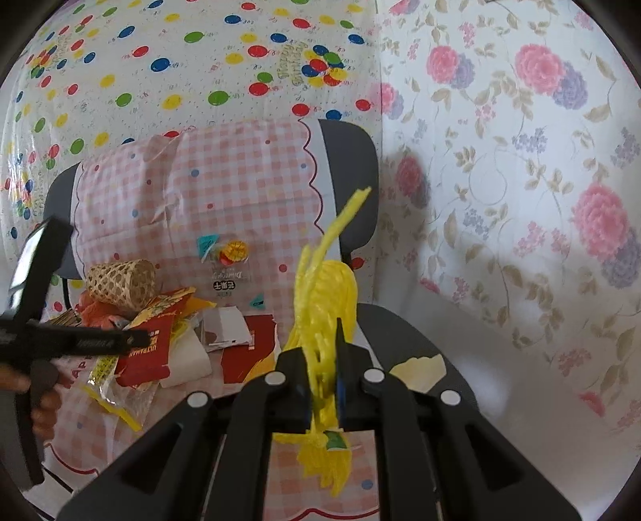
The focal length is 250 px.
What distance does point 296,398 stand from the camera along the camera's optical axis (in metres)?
0.072

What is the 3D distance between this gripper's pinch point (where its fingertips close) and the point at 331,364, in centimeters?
3.5

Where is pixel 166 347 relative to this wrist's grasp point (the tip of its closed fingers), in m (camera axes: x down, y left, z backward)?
(0.045, 0.163, -0.088)

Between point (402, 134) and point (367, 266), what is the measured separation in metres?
0.432

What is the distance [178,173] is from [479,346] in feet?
2.267

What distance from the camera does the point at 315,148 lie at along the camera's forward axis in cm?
41.0

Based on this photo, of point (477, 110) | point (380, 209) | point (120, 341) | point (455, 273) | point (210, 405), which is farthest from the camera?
point (380, 209)

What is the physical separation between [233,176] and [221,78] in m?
0.345

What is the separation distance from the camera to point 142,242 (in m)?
0.361

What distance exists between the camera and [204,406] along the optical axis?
0.198 feet

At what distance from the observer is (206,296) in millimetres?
424

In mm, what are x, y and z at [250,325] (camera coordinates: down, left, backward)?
(85, 108, -373)

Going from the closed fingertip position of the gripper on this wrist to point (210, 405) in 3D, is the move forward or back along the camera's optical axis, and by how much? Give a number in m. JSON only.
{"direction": "back", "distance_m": 0.068}

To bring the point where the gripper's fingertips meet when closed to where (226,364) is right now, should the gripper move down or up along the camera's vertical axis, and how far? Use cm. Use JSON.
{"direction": "down", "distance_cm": 7.9}

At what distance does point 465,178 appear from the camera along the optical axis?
42.4 centimetres

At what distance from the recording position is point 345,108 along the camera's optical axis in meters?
0.590

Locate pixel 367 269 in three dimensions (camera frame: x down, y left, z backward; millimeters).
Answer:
(-5, -159, -810)

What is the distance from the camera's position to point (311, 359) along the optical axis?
9.4cm

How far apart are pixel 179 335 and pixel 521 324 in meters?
0.551

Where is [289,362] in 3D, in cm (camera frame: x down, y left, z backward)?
(3.5, 1.1, -9.0)

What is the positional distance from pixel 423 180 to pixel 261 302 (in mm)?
472

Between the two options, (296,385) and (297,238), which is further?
(297,238)

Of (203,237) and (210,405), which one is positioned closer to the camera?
(210,405)

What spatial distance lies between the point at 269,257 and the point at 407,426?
1.309ft

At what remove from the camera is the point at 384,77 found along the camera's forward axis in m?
0.563

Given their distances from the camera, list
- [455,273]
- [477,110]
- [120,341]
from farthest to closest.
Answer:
[455,273], [477,110], [120,341]

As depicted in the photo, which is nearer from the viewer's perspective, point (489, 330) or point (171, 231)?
point (171, 231)
